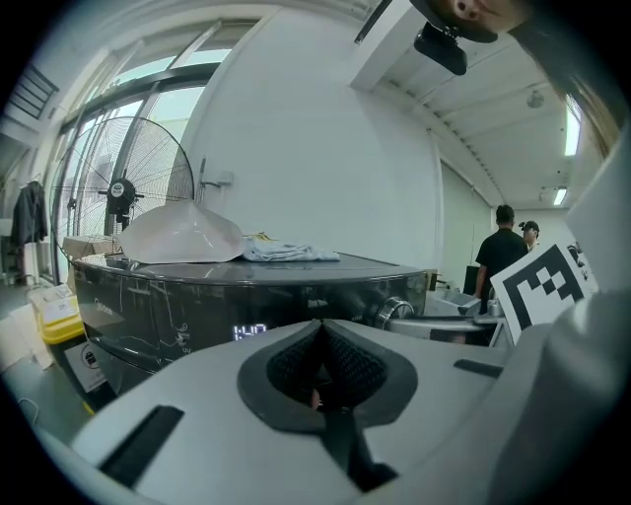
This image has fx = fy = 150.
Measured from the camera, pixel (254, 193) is 785 mm away.
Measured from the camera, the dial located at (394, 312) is 163 mm away.
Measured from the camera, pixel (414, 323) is 119 mm away.
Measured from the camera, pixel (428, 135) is 1344 mm away.
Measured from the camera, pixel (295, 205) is 873 mm away.
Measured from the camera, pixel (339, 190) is 966 mm away.
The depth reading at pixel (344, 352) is 79 mm.
